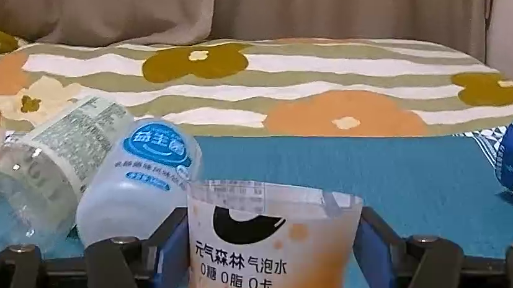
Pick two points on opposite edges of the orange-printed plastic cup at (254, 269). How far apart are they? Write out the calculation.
Actual size ≈ 4.1 cm
Endpoints: (190, 264), (344, 277)
Size in pixels = √((344 − 190)² + (277 − 264)²) = 155 px
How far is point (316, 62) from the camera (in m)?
1.109
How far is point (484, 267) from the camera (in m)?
0.089
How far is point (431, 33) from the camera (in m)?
1.487
